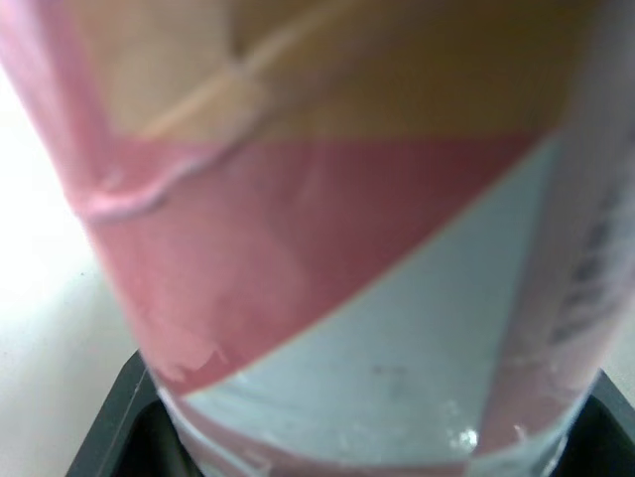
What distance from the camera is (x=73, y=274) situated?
0.115m

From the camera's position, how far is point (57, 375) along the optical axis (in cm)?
10.2

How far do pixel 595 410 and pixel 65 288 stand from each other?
5.11 inches

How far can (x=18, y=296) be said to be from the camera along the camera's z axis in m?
0.113

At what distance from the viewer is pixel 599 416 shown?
0.064 metres

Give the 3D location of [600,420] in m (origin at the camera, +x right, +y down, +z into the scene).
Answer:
(0.047, 0.030, 0.064)

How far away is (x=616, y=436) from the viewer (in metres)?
0.061

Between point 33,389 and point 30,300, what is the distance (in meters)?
0.025

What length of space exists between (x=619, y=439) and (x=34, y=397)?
128 millimetres

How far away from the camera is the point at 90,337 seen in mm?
106

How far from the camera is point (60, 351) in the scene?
105 mm

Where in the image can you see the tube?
(337, 249)

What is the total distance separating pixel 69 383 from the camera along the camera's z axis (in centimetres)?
10.1

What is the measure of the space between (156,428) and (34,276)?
7.8cm

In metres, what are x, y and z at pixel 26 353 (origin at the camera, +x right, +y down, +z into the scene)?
(-0.079, 0.031, 0.105)
